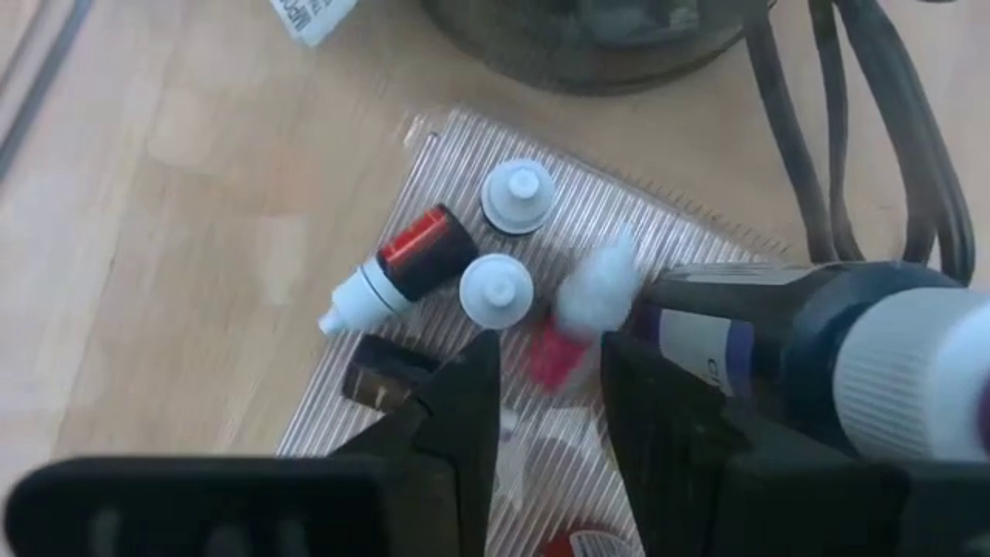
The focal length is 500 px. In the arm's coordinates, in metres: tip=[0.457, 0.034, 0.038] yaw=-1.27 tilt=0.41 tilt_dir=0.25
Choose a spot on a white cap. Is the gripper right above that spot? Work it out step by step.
White cap: at (497, 280)
Spot straight below the gripper: (523, 345)
Gap right in the picture ≈ -0.009 m
Gap up in the picture ≈ 0.018 m
Picture right, in the arm's axes = (cos(yaw), sin(yaw)) = (cos(-1.27), sin(-1.27)) = (0.296, -0.955)
Picture up, in the arm's axes = (-sin(yaw), cos(yaw)) = (0.955, 0.296)
Move = gap right · picture right + gap up · picture up = -0.009 · (0.296, -0.955) + 0.018 · (0.955, 0.296) = (0.015, 0.014) m
Goal = tip + move = (0.457, 0.034) + (0.015, 0.014) = (0.472, 0.048) m
Length of the move = √(0.015² + 0.014²) = 0.021 m
Lined up (within 0.02 m)? 0.021 ≥ 0.02, so no
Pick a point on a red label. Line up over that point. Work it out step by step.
Red label: at (427, 229)
Spot straight below the gripper: (523, 345)
Gap right in the picture ≈ -0.027 m
Gap up in the picture ≈ 0.031 m
Picture right, in the arm's axes = (cos(yaw), sin(yaw)) = (cos(-1.27), sin(-1.27)) = (0.296, -0.955)
Picture up, in the arm's axes = (-sin(yaw), cos(yaw)) = (0.955, 0.296)
Move = gap right · picture right + gap up · picture up = -0.027 · (0.296, -0.955) + 0.031 · (0.955, 0.296) = (0.022, 0.035) m
Goal = tip + move = (0.457, 0.034) + (0.022, 0.035) = (0.479, 0.069) m
Length of the move = √(0.022² + 0.035²) = 0.041 m
Already lined up (within 0.02 m)? 0.041 ≥ 0.02, so no
